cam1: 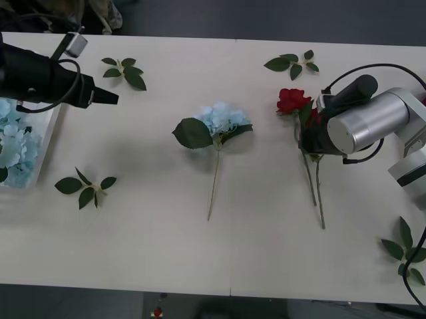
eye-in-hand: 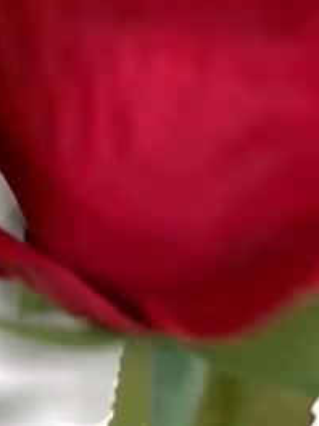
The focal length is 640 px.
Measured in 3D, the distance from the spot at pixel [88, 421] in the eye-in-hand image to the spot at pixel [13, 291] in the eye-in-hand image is 33 mm.
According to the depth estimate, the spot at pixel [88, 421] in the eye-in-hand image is 135 mm from the camera.
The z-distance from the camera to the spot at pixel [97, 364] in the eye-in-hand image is 133 mm.
